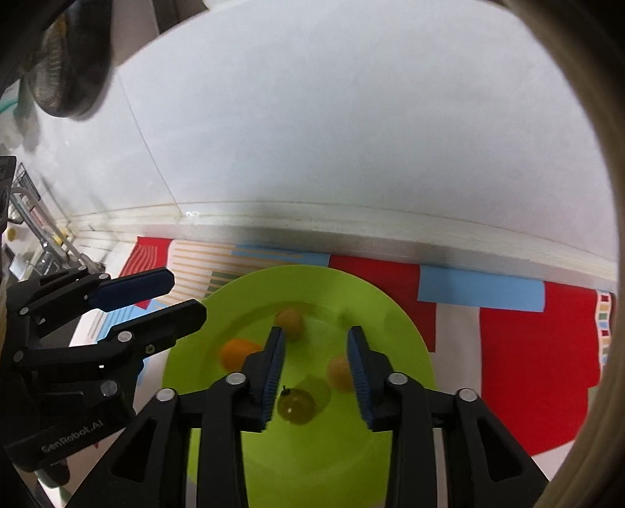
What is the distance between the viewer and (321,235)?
0.22 metres

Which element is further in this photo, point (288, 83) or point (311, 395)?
point (311, 395)

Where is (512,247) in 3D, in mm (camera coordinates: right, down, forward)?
(190, -21, 176)

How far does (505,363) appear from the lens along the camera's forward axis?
15.6 cm

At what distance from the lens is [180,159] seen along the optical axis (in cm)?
19.5

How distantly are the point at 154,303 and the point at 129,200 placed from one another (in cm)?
16.4

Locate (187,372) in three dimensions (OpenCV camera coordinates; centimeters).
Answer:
(-11.2, 9.1, 17.4)

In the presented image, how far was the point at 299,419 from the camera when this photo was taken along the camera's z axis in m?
0.14

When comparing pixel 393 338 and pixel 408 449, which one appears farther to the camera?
pixel 393 338

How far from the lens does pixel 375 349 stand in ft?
0.58

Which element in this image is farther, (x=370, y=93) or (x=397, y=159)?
(x=397, y=159)

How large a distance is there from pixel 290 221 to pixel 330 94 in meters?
0.13

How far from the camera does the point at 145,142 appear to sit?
0.584ft

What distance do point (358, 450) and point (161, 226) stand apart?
12.92 inches

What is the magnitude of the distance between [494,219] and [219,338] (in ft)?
0.89

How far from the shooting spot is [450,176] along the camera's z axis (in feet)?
0.51

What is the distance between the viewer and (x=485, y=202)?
0.527ft

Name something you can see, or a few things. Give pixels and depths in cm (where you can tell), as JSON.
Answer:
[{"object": "metal tap", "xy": [51, 242]}, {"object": "green fruit", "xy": [296, 406], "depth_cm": 14.3}, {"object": "lime-green plate", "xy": [324, 469], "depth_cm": 12.8}, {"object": "orange fruit", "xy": [238, 354], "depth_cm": 17.8}]
